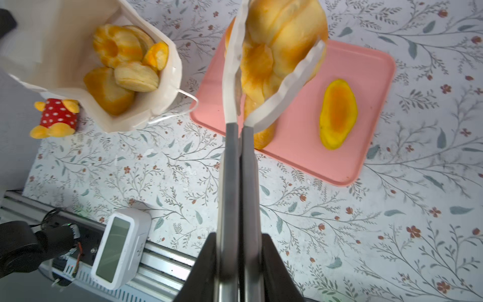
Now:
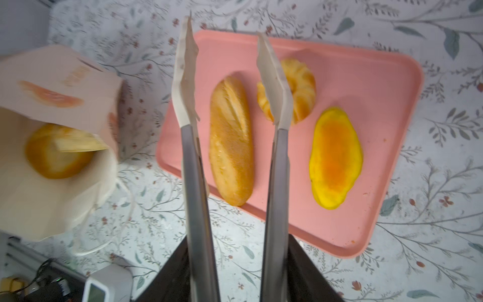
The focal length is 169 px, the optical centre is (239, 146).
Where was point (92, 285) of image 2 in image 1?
[116, 217]
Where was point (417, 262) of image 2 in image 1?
[391, 190]
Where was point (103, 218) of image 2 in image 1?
[126, 167]
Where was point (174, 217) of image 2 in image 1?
[199, 164]
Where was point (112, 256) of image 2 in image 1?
[131, 201]
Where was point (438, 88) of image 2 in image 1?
[405, 76]
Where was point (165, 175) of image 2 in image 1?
[194, 130]
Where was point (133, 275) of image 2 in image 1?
[152, 217]
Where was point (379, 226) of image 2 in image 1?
[366, 166]
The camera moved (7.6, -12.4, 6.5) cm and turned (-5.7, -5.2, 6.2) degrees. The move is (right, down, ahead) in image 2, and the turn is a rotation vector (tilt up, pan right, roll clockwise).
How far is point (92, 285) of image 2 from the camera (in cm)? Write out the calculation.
Same point in image 1: (116, 217)
Lens distortion: small, but non-square pixels can throw off triangulation
Depth by eye: about 33.3 cm
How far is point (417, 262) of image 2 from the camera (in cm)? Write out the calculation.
Same point in image 1: (391, 190)
Lens distortion: small, but non-square pixels can throw off triangulation
Depth by eye: about 21.3 cm
